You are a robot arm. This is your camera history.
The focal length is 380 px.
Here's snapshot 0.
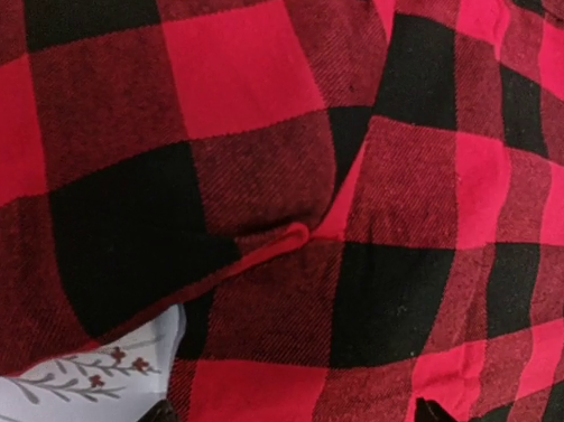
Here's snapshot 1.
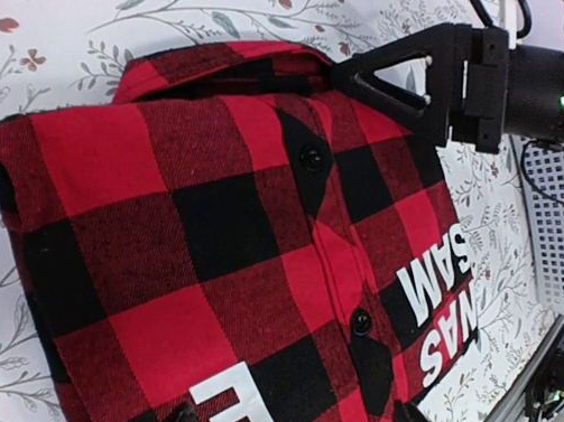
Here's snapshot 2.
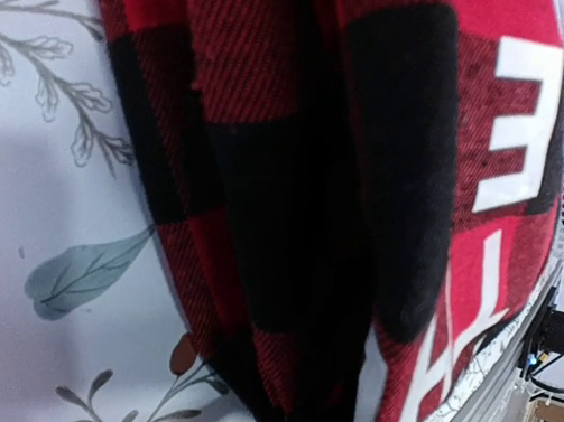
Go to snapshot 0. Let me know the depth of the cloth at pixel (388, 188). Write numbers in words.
twelve centimetres

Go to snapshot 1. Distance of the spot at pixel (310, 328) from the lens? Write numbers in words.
sixteen centimetres

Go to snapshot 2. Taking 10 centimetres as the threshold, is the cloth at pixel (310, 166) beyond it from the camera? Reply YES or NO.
NO

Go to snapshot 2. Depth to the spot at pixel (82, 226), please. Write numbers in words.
seven centimetres

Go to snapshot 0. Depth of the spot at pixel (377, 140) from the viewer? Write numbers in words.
twelve centimetres

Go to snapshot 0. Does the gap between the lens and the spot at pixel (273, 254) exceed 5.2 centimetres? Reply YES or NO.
YES

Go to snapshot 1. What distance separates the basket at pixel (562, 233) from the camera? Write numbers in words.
thirty-six centimetres

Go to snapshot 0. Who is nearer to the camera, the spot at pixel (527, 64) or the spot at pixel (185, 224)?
the spot at pixel (185, 224)

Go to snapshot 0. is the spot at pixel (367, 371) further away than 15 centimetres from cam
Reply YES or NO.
NO

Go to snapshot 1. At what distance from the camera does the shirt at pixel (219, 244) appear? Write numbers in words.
fifteen centimetres

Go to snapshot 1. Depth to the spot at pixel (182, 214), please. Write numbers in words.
fourteen centimetres

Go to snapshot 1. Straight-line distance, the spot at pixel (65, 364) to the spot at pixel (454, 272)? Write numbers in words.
twenty-four centimetres

